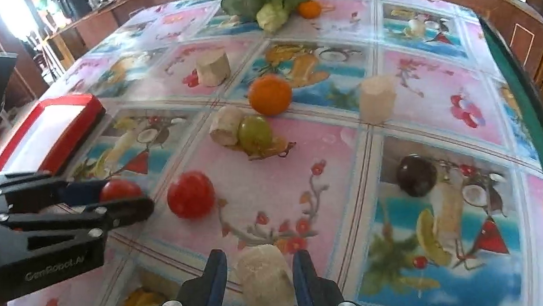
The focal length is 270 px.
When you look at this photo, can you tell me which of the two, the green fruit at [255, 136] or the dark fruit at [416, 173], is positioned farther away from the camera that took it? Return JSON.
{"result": "green fruit"}
